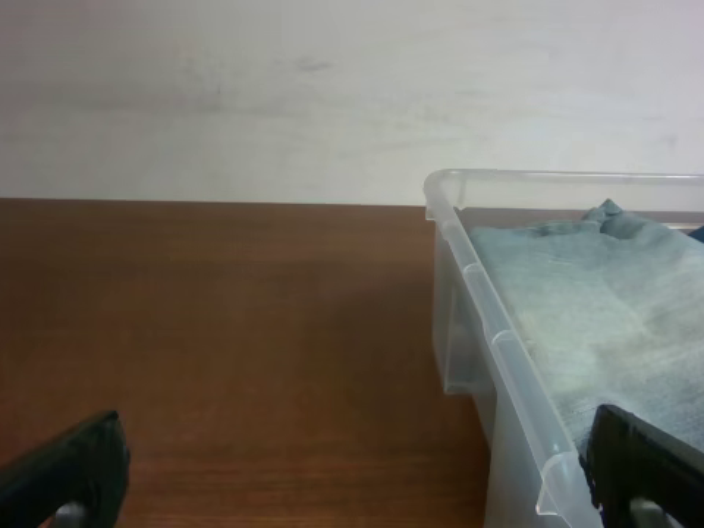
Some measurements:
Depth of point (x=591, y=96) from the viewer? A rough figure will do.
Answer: approximately 0.56 m
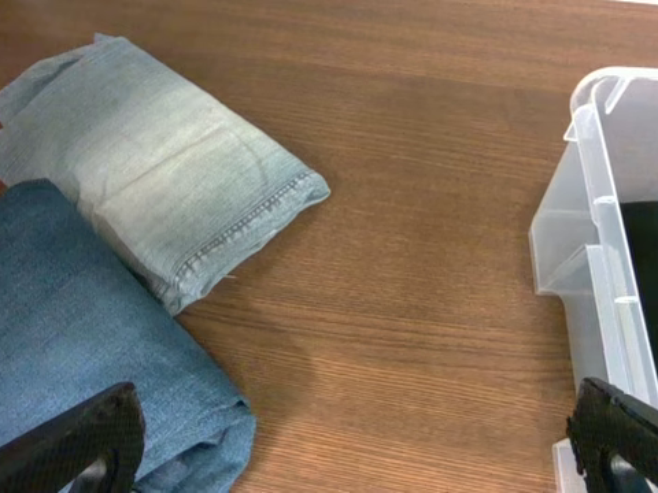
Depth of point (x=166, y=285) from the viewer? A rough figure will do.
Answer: approximately 0.31 m
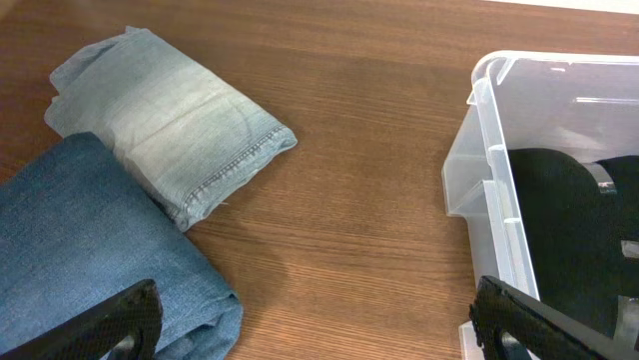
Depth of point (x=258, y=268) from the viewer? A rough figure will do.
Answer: approximately 0.31 m
